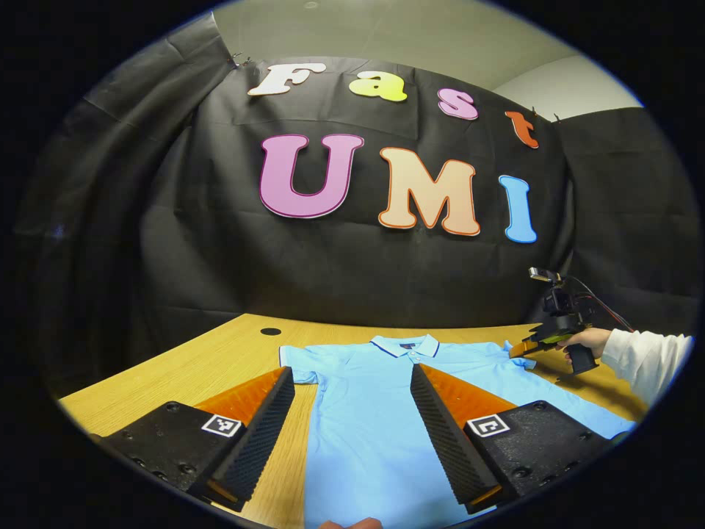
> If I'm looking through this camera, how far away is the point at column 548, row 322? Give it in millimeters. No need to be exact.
299 mm
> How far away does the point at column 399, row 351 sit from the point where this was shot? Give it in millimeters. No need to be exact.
468 mm
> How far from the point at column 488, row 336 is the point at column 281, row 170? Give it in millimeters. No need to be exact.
838 mm
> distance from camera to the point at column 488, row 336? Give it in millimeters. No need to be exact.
576 mm
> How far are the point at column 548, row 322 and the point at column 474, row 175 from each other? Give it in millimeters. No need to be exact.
578 mm
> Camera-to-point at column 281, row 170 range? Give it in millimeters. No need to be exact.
641 mm
